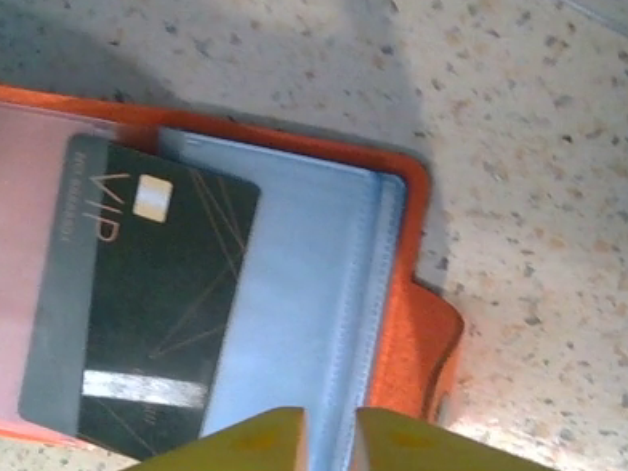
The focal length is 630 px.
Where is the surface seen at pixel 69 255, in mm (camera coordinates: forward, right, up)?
(172, -67, -5)

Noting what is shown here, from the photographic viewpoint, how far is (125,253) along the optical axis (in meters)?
0.168

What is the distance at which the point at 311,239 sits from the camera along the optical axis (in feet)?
0.511

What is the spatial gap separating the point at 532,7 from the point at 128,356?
0.445 ft

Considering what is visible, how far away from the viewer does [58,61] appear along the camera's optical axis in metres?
0.190

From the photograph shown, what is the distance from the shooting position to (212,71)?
0.170 m

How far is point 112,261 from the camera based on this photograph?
17.0 cm

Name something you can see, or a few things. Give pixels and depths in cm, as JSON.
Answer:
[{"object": "pale blue pocket", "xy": [287, 297], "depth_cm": 15.9}, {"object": "dark grey card", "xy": [135, 297], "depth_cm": 17.0}]

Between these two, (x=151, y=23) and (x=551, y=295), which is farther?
(x=151, y=23)

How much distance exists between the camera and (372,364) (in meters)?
0.158

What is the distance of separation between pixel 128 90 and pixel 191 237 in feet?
0.168

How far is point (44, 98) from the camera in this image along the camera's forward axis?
16.8 centimetres

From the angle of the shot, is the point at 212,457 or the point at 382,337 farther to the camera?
the point at 382,337

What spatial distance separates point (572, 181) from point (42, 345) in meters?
0.148

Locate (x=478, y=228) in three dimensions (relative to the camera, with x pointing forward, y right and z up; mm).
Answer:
(148, 39, 2)

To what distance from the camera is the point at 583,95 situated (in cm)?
13.4

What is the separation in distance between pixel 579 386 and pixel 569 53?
7.5 cm
